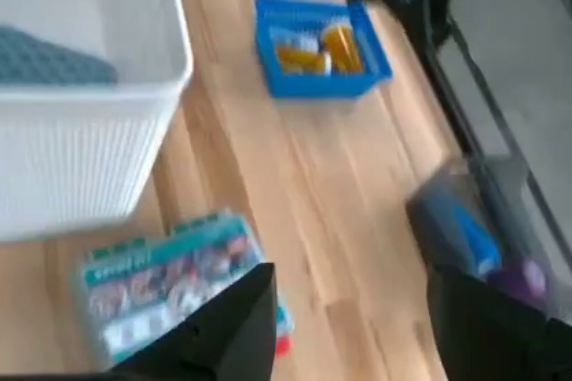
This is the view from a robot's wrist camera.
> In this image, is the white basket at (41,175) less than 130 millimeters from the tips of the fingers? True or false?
False.
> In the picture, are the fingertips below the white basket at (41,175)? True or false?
True.
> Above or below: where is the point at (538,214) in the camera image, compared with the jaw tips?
Above.
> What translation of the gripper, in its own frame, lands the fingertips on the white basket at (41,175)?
180 millimeters to the left / 23 millimeters down / 165 millimeters forward.
